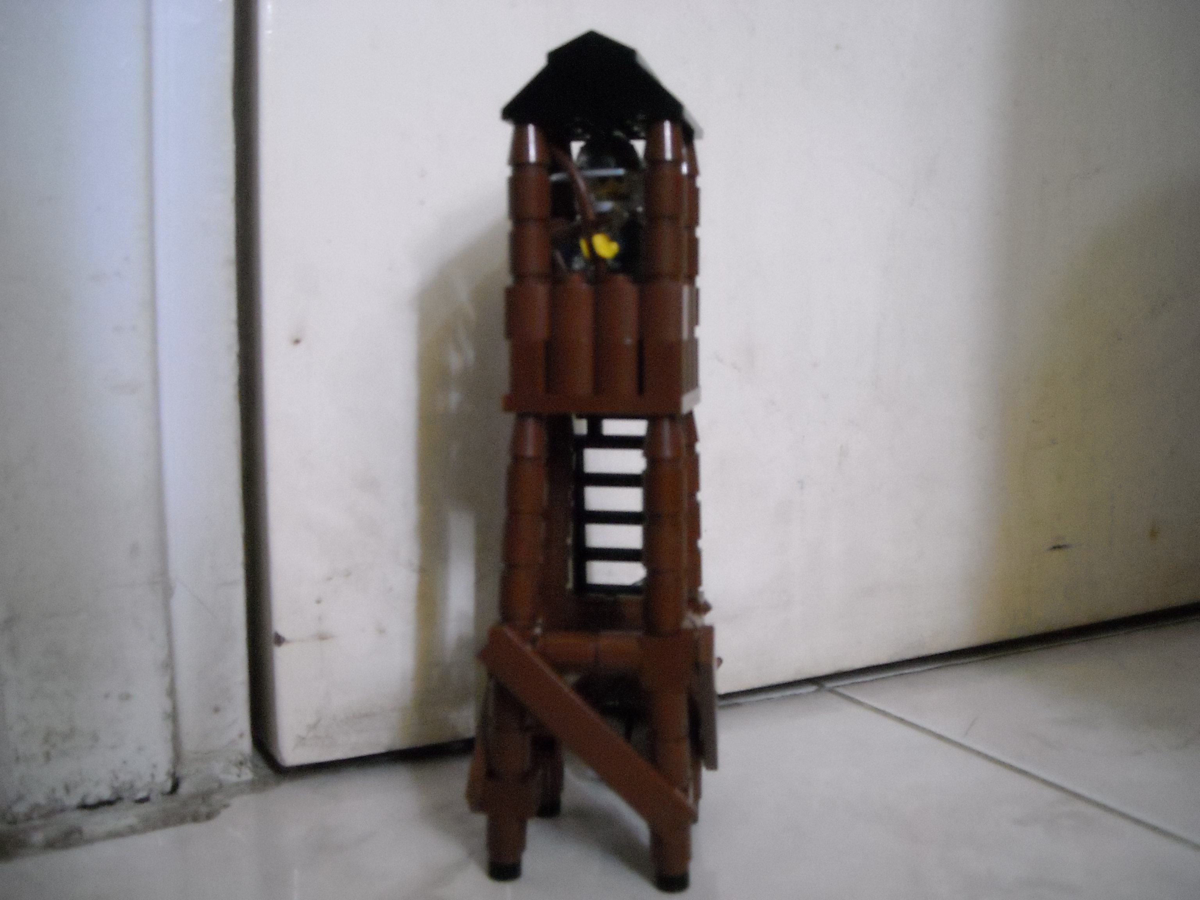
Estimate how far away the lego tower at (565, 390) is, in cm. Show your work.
Endpoints: (565, 43), (516, 877)
Physical span ≈ 15.9 cm
Apparent span = √((565 − 516)² + (877 − 43)²) = 835 px
Focal length ≈ 1210 px
Distance from the camera = focal length × physical span ÷ apparent span = 1210 × 15.9 ÷ 835 = 23.0 cm
